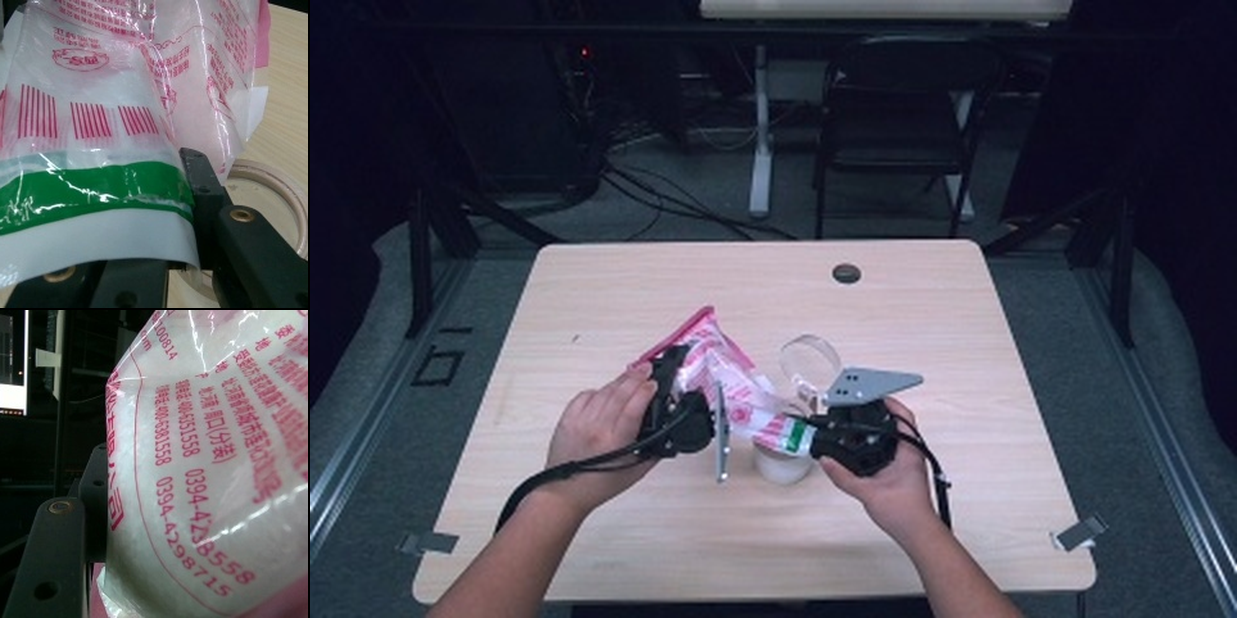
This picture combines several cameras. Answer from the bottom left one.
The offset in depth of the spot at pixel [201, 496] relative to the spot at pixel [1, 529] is -1.56 m.
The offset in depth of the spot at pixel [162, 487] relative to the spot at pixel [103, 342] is -1.93 m.
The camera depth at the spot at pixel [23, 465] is 1.95 m.
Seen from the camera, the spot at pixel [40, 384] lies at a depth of 1.74 m.
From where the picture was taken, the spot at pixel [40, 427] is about 1.90 m away.
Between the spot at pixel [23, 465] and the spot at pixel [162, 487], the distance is 2.10 m.
